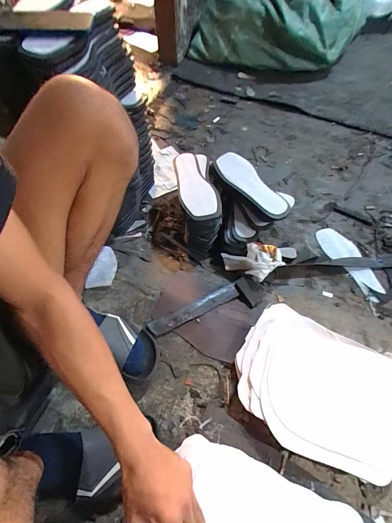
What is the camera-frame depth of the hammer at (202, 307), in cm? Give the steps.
Edge pixels: (153, 336), (262, 285)
True span across the view: about 27.9 cm
Apparent span = sqrt((262 - 153)^2 + (336 - 285)^2) = 120 px
Focal length: about 280 px
Depth = focal length * true span / apparent span = 280 * 27.9 / 120 = 65.1 cm
